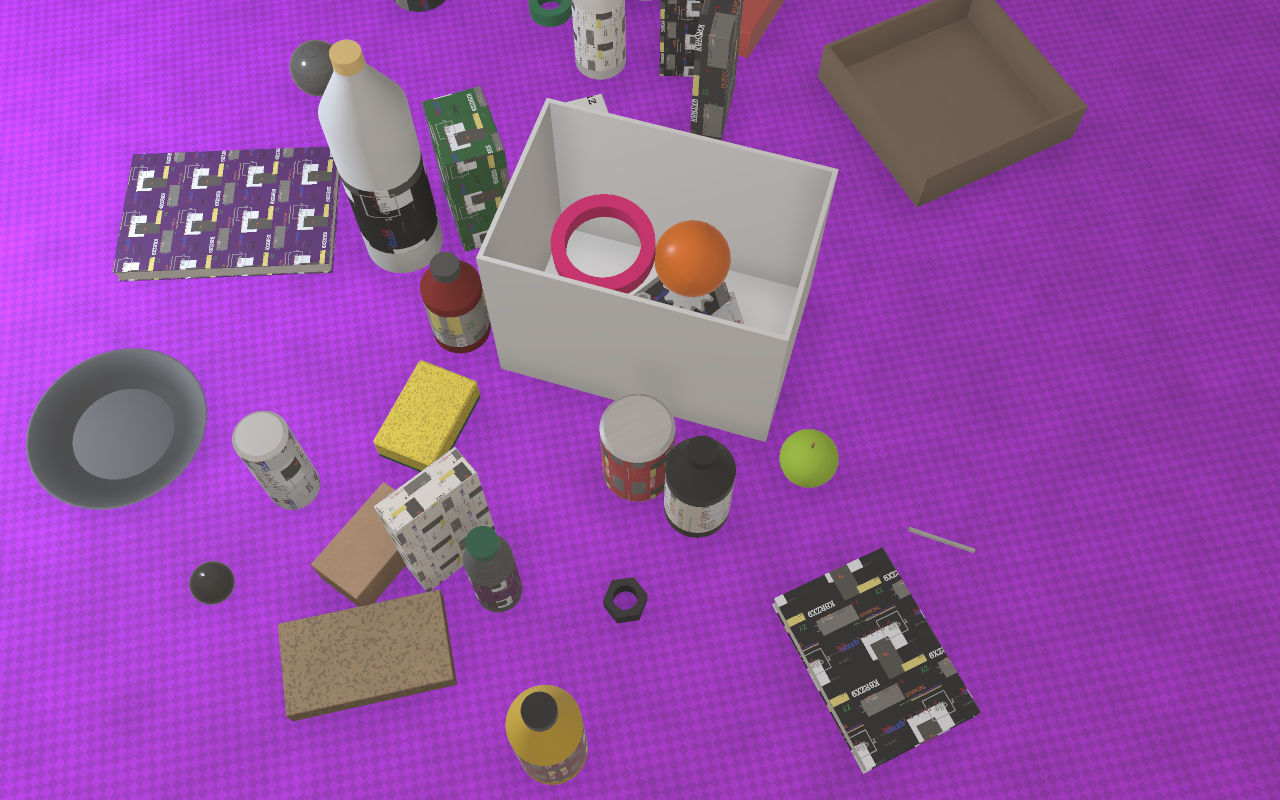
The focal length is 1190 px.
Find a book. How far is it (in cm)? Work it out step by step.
Pixel: (874, 659)
Endpoints: (829, 572), (922, 743)
Size in pixels = sqrt((922 - 829)^2 + (743 - 572)^2) = 195 px
Actual size: about 18.1 cm
Distance = focal length * actual size / size in pixels = 1190 * 18.1 / 195 = 110.5 cm
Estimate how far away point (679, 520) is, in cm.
119.0
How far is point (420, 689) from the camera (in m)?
1.14
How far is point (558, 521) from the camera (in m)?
1.23
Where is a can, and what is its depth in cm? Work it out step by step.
Pixel: (276, 459)
Endpoints: (255, 476), (298, 444)
Size in pixels = sqrt((298 - 255)^2 + (476 - 444)^2) = 54 px
Actual size: about 5.1 cm
Distance = focal length * actual size / size in pixels = 1190 * 5.1 / 54 = 112.4 cm
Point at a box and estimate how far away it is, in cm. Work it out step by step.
Pixel: (468, 161)
Endpoints: (440, 176), (505, 160)
Size in pixels = sqrt((505 - 440)^2 + (176 - 160)^2) = 67 px
Actual size: about 7.0 cm
Distance = focal length * actual size / size in pixels = 1190 * 7.0 / 67 = 124.3 cm
